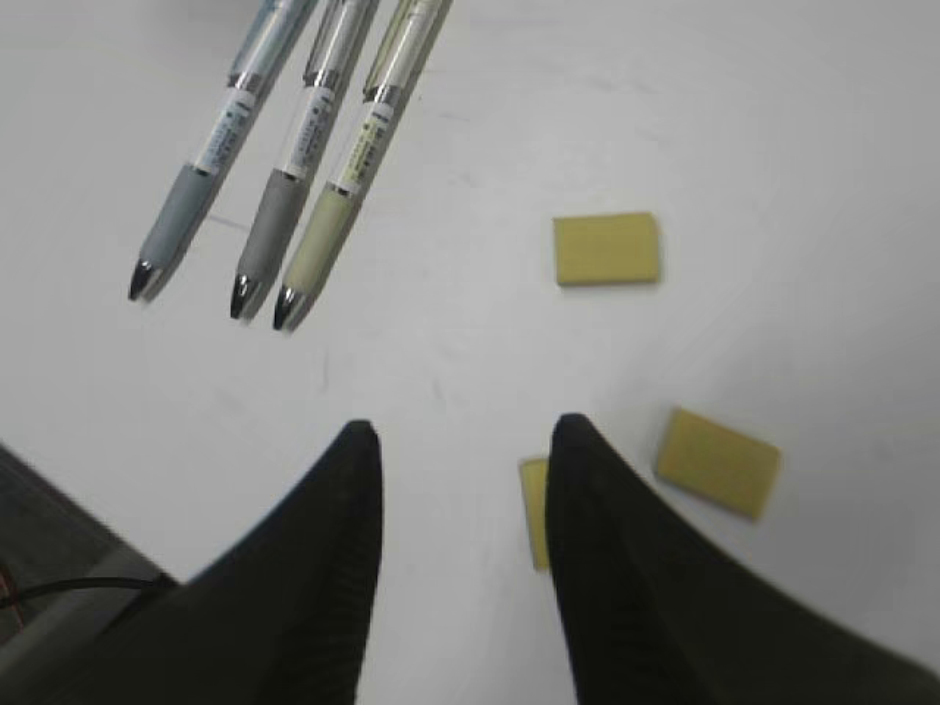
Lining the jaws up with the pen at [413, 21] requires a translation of fifteen millimetres left and sixty-five millimetres up.
